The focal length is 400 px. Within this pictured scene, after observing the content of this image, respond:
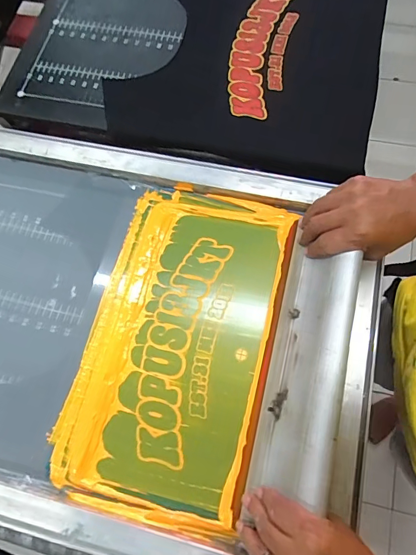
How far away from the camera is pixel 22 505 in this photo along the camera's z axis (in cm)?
45.7

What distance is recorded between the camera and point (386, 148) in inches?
52.40

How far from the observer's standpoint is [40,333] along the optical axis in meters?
0.53

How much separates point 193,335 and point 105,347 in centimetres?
11.0

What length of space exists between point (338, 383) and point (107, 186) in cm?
40.6

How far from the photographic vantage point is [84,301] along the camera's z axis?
1.762ft

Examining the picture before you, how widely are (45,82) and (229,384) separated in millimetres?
557

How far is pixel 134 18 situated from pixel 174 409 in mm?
651

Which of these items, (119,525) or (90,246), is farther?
(90,246)

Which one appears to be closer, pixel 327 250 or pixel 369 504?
pixel 327 250

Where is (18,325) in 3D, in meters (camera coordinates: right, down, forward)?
(-0.243, 0.058, 0.535)

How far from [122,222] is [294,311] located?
273 millimetres

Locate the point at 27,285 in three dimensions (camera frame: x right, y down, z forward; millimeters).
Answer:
(-240, 6, 550)

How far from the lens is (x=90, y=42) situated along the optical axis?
65.9 centimetres

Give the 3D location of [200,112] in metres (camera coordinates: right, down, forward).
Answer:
(-0.012, -0.258, 0.593)

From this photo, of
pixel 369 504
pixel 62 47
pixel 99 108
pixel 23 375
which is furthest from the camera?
pixel 369 504

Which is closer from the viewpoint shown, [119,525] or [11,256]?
[119,525]

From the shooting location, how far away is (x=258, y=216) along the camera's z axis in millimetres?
535

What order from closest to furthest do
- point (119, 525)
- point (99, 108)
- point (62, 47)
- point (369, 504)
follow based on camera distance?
point (119, 525) < point (99, 108) < point (62, 47) < point (369, 504)

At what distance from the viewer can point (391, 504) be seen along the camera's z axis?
1.13m

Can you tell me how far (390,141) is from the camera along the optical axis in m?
1.34

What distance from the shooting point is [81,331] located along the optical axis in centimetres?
52.7

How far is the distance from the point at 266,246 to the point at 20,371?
1.145 feet
